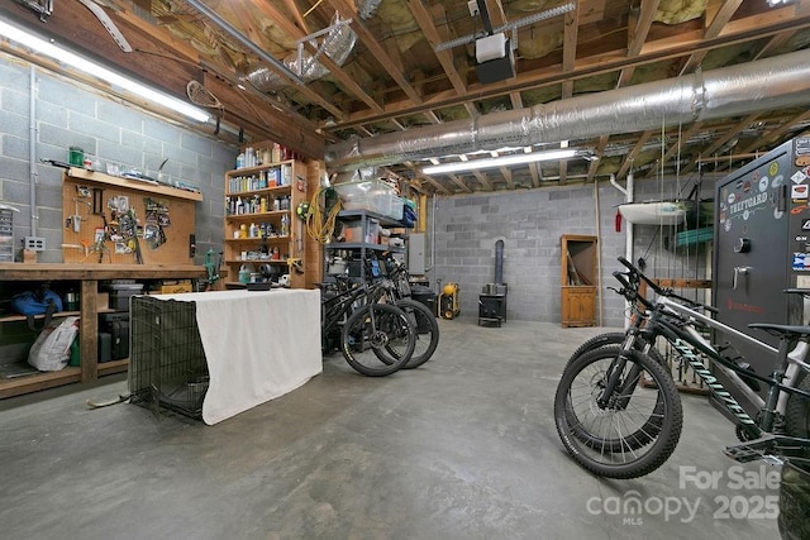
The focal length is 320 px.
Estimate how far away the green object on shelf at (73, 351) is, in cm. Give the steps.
Edge pixels: (77, 333), (76, 366)
Actual size ≈ 30.9 cm
Apparent size = √((77 - 76)² + (366 - 333)²) = 33 px
Distance = focal length · actual size / apparent size = 320 · 30.9 / 33 = 299.6 cm
